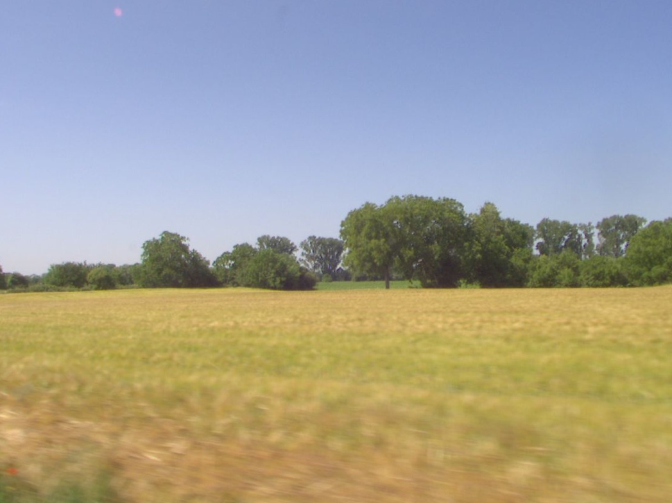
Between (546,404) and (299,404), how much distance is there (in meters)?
2.93

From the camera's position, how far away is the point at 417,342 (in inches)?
584

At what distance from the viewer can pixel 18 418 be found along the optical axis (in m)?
5.79

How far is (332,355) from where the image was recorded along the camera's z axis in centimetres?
1237

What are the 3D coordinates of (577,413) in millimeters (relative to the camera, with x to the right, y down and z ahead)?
(2545, 1647, 6525)

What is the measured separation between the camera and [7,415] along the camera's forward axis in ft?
20.1

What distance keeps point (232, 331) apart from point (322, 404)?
11272mm

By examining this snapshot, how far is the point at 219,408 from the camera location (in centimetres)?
659

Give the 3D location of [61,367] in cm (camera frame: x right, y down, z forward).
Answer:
(-449, 184, 1026)

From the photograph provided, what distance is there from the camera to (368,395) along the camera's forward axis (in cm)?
747

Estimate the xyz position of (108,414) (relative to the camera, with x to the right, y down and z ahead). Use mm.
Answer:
(-2280, 1576, 6241)

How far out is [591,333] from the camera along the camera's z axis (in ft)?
50.5

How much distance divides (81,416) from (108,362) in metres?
6.24

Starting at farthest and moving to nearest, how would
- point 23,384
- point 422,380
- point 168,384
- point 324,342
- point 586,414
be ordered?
point 324,342, point 422,380, point 168,384, point 23,384, point 586,414

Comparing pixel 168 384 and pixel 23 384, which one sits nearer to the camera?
pixel 23 384

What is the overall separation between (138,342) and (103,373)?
228 inches

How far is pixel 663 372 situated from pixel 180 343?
1028 cm

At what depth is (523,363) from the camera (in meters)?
10.7

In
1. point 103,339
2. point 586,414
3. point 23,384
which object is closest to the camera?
point 586,414

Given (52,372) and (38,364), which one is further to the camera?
(38,364)

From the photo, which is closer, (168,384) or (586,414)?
(586,414)

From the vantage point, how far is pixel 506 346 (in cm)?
1336

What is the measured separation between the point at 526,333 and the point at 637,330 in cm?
293
